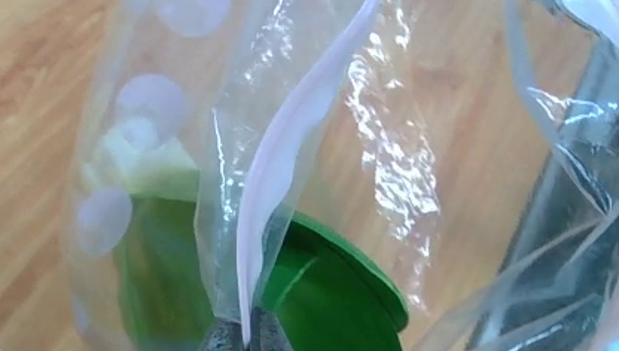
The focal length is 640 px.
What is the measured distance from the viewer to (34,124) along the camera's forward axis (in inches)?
17.19

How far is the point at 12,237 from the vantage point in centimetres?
39.2

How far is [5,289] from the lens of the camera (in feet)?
1.228

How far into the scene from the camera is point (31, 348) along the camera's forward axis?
0.362m

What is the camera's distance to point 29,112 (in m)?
0.440

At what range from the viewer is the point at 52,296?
0.381 m
